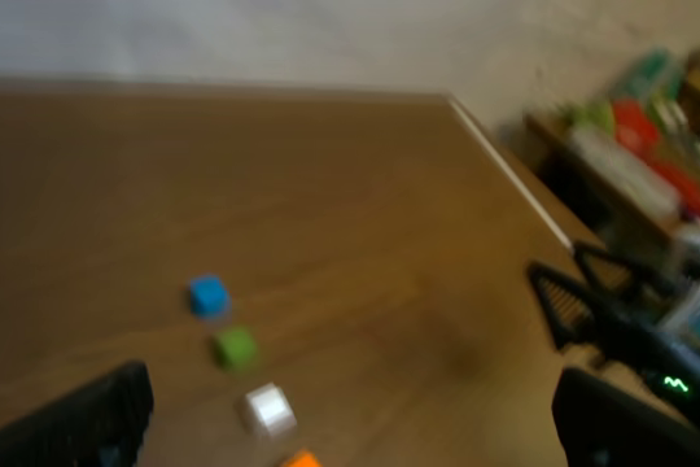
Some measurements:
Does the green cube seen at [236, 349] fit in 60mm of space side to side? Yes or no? yes
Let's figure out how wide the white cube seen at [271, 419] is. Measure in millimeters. 37
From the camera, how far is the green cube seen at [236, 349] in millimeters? 402
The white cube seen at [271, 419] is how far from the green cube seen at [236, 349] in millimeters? 74
